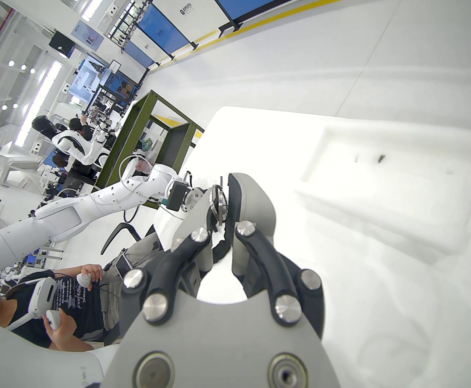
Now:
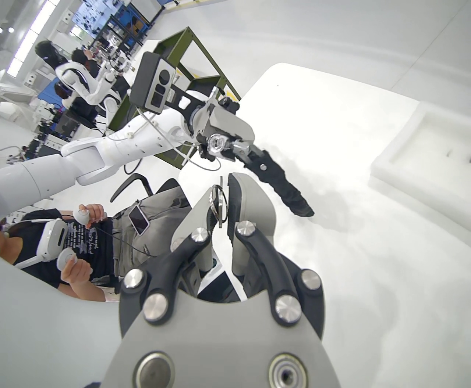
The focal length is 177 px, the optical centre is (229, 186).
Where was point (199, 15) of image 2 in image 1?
[178, 71]
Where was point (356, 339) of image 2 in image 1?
hidden
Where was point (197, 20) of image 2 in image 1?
[177, 75]
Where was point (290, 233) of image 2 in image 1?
hidden
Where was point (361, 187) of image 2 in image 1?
[291, 206]
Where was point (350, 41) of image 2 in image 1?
[303, 68]
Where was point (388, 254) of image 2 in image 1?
[319, 270]
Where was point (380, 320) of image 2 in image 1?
[322, 344]
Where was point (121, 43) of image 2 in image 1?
[114, 105]
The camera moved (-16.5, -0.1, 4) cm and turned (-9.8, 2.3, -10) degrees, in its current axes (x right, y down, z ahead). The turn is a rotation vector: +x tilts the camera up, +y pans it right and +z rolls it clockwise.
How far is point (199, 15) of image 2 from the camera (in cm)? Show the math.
Same point in image 1: (178, 71)
Lens distortion: too large to triangulate
Depth: about 283.6 cm
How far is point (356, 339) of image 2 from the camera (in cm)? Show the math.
Same point in image 1: hidden, so can't triangulate
Depth: about 28.4 cm
